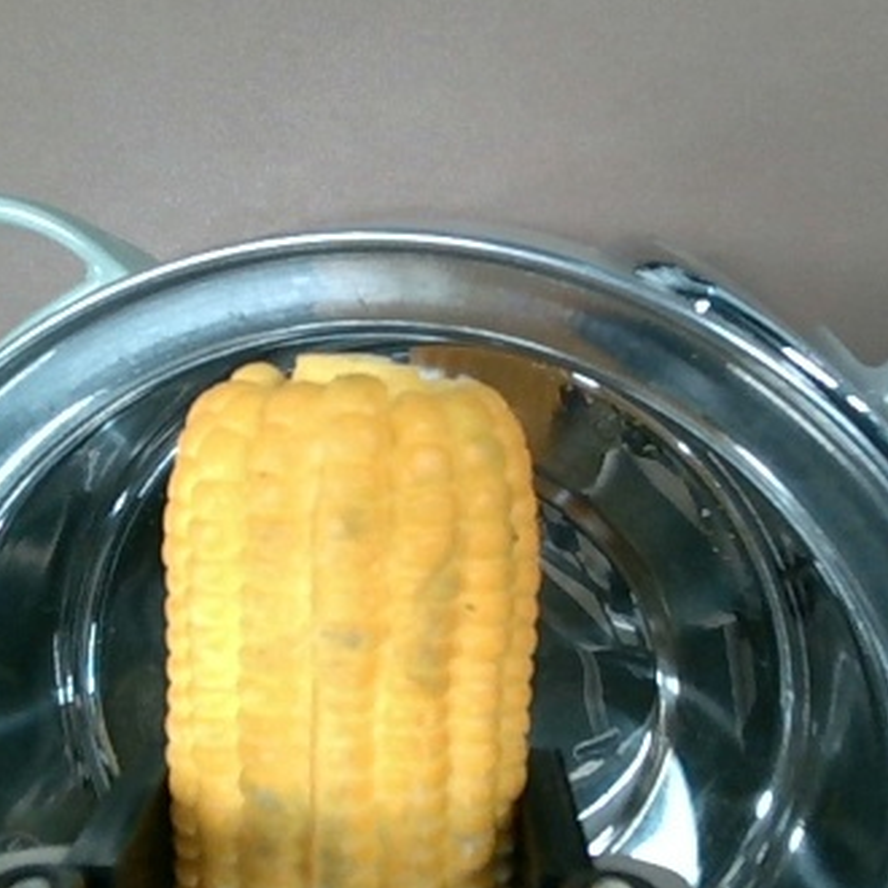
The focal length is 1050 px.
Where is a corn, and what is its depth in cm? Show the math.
Pixel: (353, 501)
Edges: (168, 711), (528, 711)
Size in the image = 528 - 168 = 360 px
Physical size ≈ 4.9 cm
Distance from the camera = focal length * physical size / size in the image = 1050 * 4.9 / 360 = 14.3 cm
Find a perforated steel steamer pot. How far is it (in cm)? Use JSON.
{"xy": [779, 703], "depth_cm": 22.5}
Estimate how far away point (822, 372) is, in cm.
17.2
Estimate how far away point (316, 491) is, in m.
0.133
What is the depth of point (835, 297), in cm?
29.9
